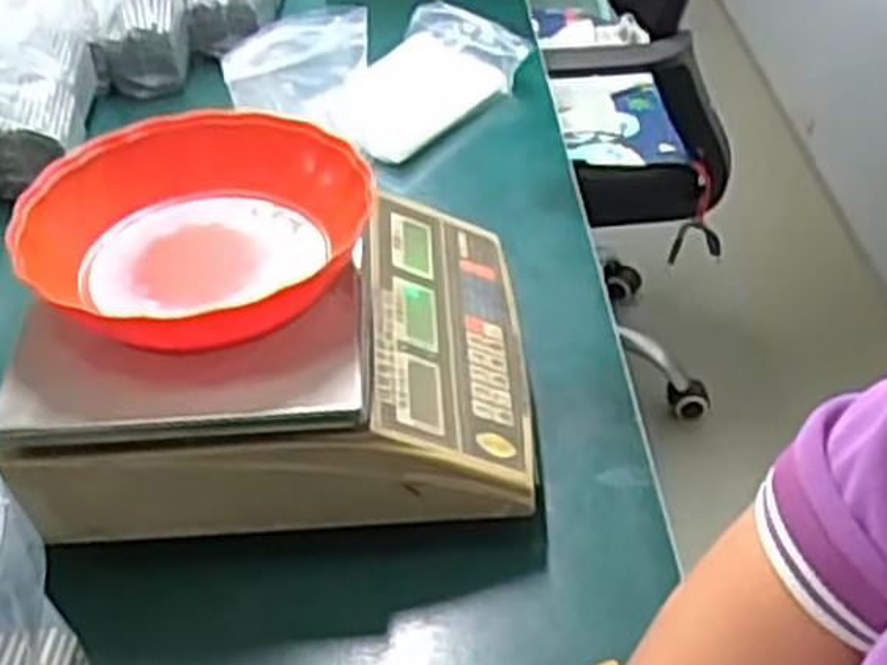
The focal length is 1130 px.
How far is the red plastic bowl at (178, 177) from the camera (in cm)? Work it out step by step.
Edges: (8, 260), (374, 200)
True size ≈ 22.1 cm
Apparent size = √((374 - 8)² + (260 - 200)²) = 371 px
Depth = focal length · true size / apparent size = 1130 · 22.1 / 371 = 67.3 cm
